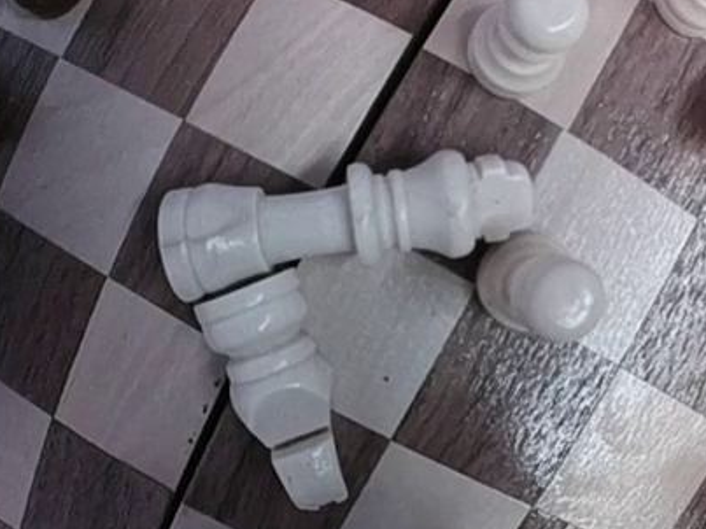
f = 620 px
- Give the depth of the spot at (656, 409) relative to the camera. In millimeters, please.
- about 102 mm
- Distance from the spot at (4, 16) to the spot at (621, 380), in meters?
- about 0.138 m
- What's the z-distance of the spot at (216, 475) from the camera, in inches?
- about 4.2 in
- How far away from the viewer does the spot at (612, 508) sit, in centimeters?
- about 10.3 cm
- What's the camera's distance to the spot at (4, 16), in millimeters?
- about 105 mm
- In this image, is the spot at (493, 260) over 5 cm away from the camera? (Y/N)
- Y
